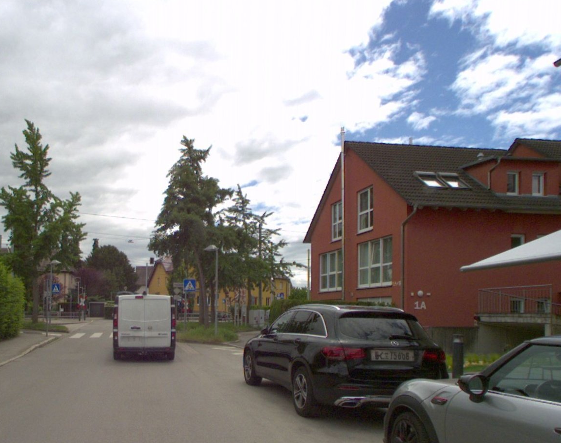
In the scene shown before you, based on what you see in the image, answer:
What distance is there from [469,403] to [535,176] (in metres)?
23.0

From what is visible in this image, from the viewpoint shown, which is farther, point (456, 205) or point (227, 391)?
point (456, 205)

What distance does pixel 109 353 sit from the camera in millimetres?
14083

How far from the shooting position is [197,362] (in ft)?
41.7

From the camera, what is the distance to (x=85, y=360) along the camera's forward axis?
12.2 meters

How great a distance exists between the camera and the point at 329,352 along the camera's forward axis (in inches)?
256

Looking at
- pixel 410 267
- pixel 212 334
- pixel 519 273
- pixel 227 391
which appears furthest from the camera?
pixel 519 273

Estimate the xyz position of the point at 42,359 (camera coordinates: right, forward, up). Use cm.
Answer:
(-704, 1249, -397)

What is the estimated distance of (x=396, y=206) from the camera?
75.4 ft

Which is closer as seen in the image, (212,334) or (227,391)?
(227,391)

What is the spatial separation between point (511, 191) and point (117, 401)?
21662 millimetres

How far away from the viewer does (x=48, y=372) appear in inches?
396

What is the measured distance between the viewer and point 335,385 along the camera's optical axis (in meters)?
6.24

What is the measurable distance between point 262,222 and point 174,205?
19858 mm

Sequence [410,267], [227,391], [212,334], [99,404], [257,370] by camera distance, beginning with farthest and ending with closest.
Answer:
1. [410,267]
2. [212,334]
3. [257,370]
4. [227,391]
5. [99,404]

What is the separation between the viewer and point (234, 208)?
4198 cm

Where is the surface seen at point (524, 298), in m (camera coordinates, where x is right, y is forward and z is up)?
(9.95, 23.55, -3.50)

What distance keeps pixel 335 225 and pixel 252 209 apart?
50.4ft

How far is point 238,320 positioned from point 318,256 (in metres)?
7.46

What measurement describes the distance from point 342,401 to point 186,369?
5998mm

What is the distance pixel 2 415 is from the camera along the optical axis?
560 cm

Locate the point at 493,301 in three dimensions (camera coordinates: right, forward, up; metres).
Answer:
(8.53, 22.81, -3.51)

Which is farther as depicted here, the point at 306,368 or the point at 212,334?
the point at 212,334
